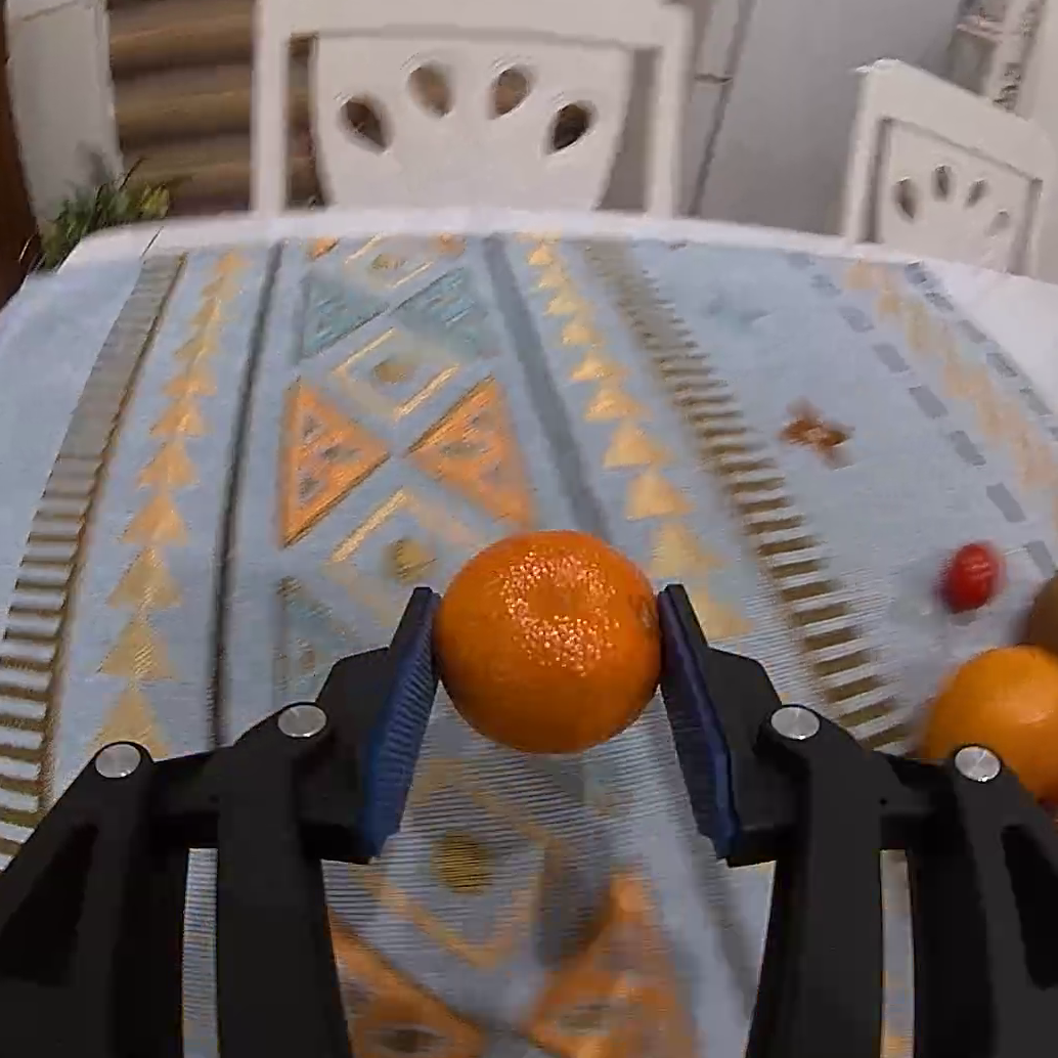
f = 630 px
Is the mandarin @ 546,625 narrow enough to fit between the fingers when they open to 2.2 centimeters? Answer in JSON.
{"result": false}

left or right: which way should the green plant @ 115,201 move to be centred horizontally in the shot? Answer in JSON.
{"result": "right"}

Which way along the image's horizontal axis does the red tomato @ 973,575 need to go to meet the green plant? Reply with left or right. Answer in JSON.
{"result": "left"}

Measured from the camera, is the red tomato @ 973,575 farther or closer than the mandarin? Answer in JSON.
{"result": "farther"}

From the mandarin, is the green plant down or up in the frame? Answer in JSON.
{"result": "up"}

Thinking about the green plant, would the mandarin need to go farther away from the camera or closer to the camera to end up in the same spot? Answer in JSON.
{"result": "farther"}

